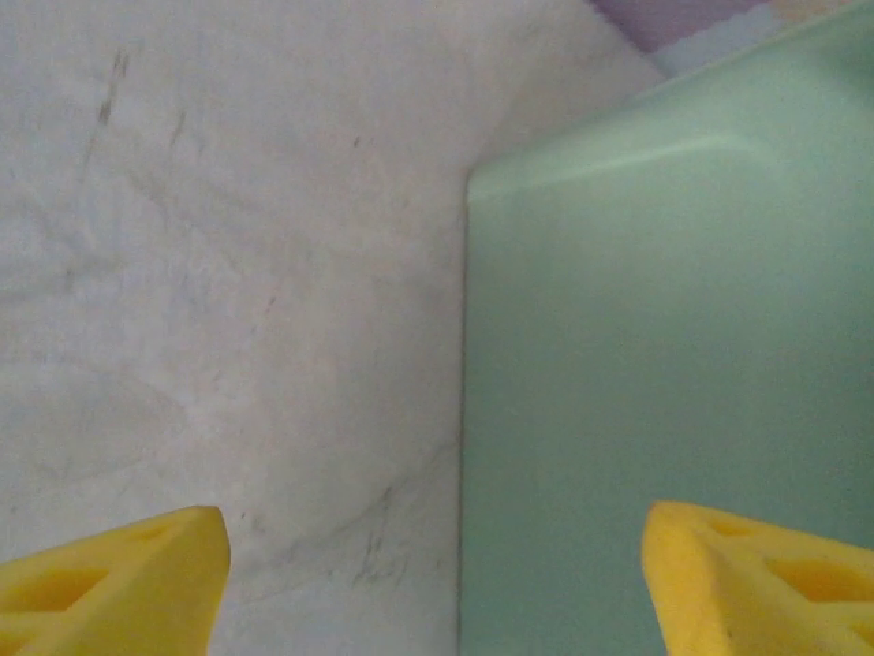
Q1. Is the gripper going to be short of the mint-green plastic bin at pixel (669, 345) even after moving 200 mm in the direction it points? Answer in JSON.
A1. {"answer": false}

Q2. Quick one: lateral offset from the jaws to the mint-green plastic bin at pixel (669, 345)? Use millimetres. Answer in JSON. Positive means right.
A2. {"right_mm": 84}

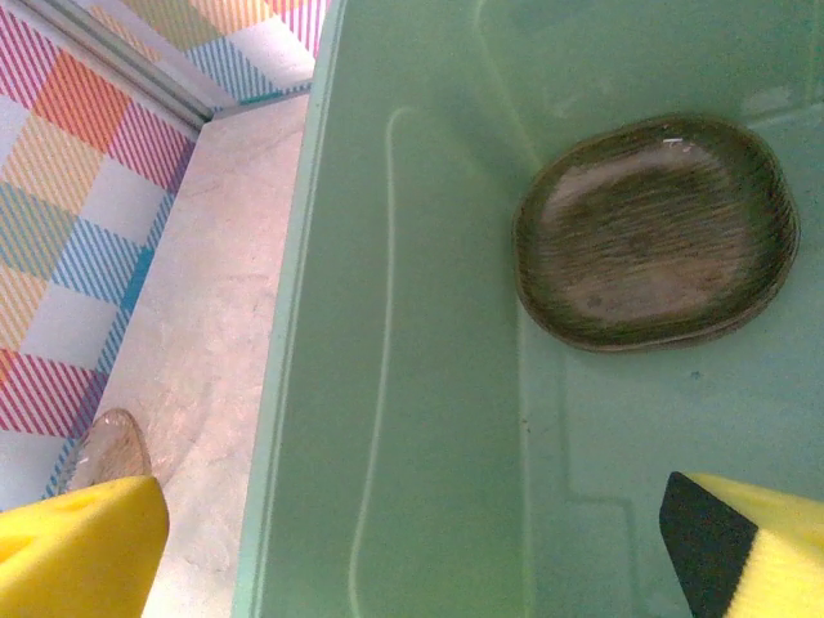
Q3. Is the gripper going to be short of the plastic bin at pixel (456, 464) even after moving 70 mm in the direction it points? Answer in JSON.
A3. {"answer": true}

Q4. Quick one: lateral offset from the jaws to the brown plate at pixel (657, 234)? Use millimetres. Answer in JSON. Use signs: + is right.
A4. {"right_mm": 142}

